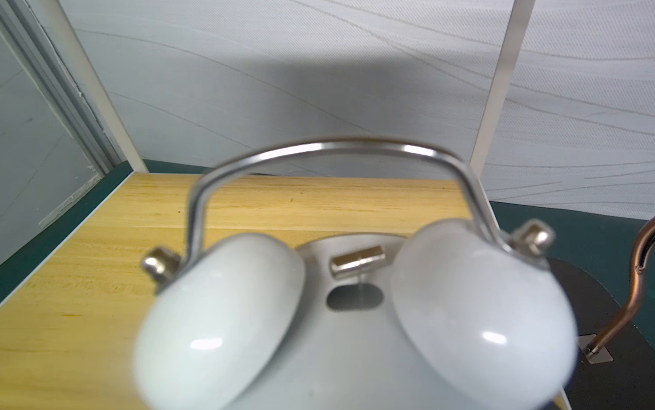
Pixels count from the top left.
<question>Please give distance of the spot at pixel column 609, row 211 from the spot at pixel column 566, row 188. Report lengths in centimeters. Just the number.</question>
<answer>8</answer>
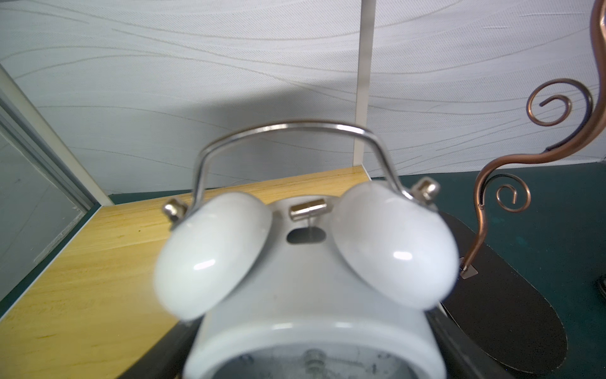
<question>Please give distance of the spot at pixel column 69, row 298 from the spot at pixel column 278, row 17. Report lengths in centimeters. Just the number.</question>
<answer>39</answer>
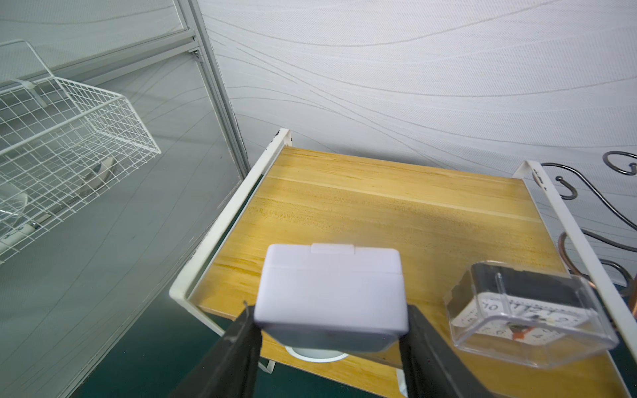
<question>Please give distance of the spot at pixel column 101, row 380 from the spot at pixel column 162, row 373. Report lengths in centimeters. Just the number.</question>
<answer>11</answer>
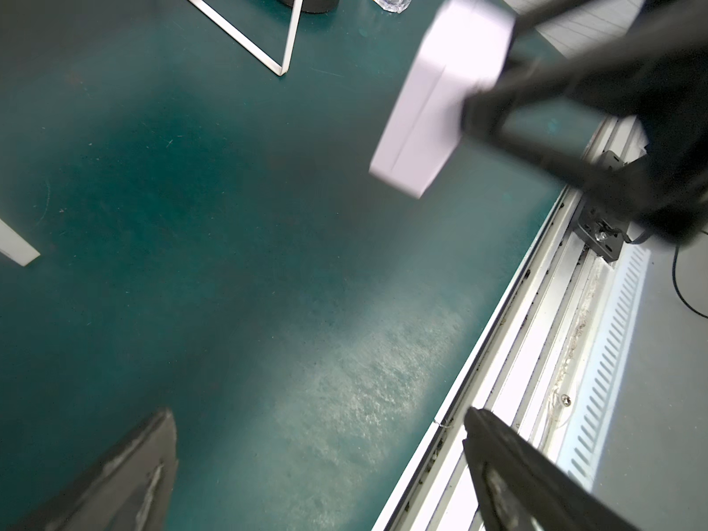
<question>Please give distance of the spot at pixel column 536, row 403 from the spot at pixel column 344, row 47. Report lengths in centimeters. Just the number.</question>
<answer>43</answer>
